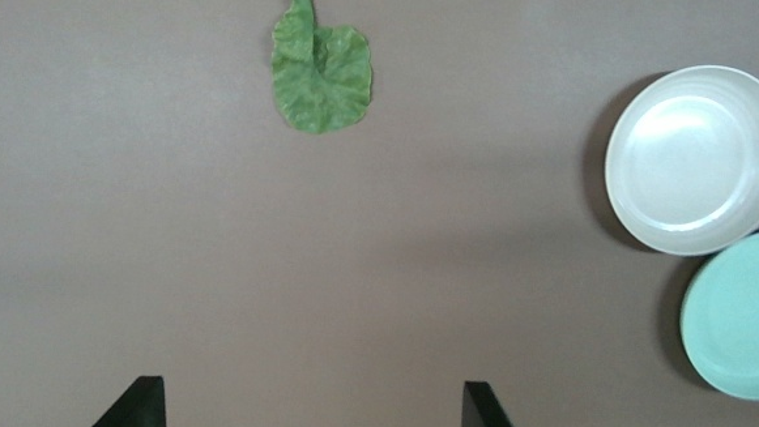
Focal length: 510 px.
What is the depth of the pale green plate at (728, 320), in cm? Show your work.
True size ≈ 16.1 cm
Edge pixels: (719, 253), (719, 391)
Size in pixels = 391 - 253 = 138 px
Distance from the camera = focal length × true size / size in pixels = 510 × 16.1 / 138 = 59.5 cm
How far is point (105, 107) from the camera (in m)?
0.53
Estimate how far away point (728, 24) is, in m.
0.53
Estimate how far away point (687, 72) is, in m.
0.51
